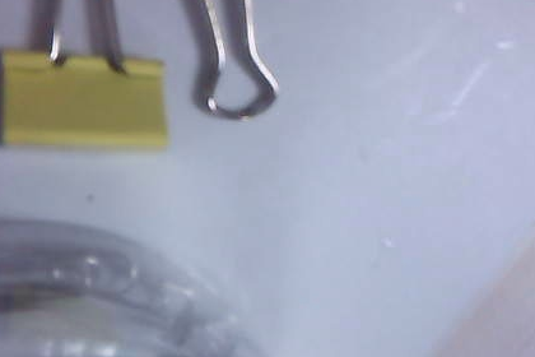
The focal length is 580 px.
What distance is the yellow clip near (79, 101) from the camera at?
roughly 96 millimetres

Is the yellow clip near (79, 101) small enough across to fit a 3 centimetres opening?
yep

